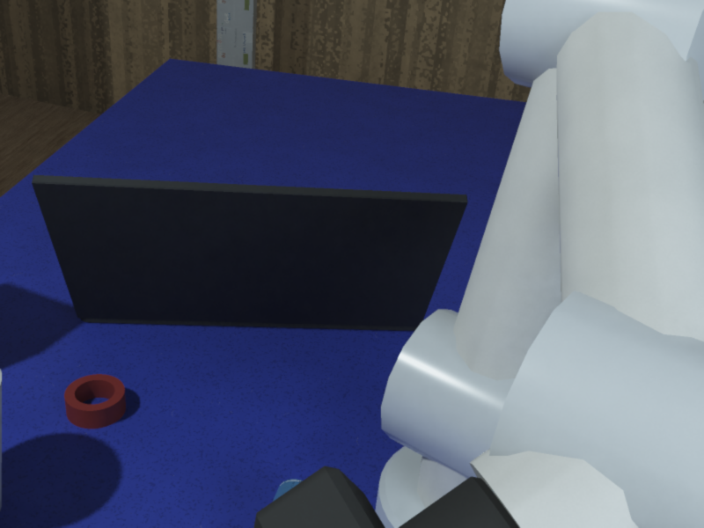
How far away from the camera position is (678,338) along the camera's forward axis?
33.0cm

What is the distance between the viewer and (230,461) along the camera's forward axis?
64.2cm

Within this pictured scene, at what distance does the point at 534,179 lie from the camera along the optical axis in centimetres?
48.1

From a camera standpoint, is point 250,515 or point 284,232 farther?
point 284,232

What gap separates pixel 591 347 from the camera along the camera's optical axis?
0.326m

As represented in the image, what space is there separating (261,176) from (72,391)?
520 millimetres

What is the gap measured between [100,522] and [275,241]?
257 mm

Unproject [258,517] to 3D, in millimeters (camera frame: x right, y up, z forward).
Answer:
(-40, -108, 345)

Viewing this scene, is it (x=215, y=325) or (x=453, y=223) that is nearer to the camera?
(x=453, y=223)

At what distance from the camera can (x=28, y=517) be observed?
1.892ft

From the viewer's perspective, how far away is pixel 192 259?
703 mm

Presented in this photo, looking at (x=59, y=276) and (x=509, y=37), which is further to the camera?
(x=59, y=276)

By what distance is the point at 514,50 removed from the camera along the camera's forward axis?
0.483 metres

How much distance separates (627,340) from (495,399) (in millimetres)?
182

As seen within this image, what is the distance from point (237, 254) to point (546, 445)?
0.425 meters

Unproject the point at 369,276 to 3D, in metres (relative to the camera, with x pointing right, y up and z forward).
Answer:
(0.016, -0.012, 0.736)

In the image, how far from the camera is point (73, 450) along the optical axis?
638 mm
